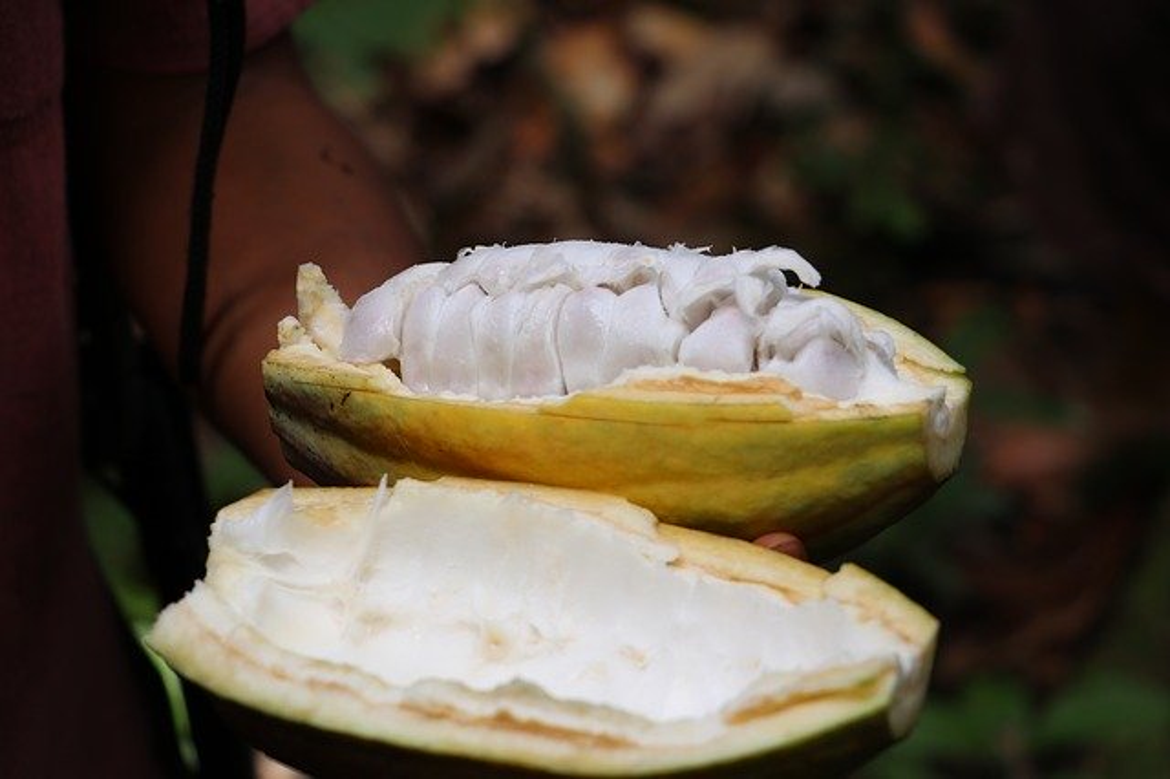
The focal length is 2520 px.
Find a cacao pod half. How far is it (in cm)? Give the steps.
Location: (637, 432)
Opposite edges: (269, 405), (955, 459)
Apparent size = sqrt((955 - 269)**2 + (459 - 405)**2) = 688 px
True size ~ 16.5 cm
Depth = focal length * true size / apparent size = 2520 * 16.5 / 688 = 60.4 cm
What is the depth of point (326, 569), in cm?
62.4
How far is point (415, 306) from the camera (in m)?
0.639
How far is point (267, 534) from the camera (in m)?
0.616
